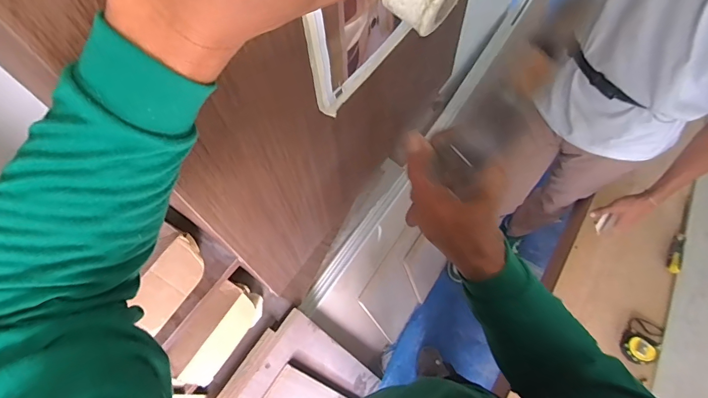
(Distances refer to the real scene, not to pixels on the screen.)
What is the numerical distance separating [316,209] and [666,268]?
0.929 m

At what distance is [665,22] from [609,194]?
75.7 centimetres

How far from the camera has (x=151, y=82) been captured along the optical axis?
211mm

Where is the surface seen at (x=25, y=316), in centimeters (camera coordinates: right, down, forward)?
(-18.7, 6.7, 22.4)

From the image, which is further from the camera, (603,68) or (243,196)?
(603,68)

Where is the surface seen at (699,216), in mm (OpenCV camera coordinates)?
(930, 47, 1061)

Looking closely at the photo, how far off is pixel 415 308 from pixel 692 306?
0.883m

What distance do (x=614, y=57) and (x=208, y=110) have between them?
77.7 centimetres

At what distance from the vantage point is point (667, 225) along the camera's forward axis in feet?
3.471

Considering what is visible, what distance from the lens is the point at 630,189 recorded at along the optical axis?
4.139ft

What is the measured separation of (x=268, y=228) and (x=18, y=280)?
468mm

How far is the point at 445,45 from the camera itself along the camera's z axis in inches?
39.52

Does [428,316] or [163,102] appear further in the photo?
[428,316]

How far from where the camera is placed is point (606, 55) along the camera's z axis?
785 mm

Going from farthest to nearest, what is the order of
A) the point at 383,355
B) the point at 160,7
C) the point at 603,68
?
the point at 383,355, the point at 603,68, the point at 160,7

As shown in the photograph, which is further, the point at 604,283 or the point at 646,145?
the point at 604,283

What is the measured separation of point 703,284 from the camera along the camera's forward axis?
99.5 centimetres

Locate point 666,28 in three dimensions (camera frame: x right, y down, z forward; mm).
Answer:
(547, -298, 689)

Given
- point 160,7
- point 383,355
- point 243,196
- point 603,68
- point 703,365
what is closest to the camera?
point 160,7

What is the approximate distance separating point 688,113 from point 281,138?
2.646 ft

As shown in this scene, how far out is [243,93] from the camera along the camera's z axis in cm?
45.9

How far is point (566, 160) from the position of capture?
3.441ft

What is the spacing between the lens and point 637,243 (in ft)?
3.364
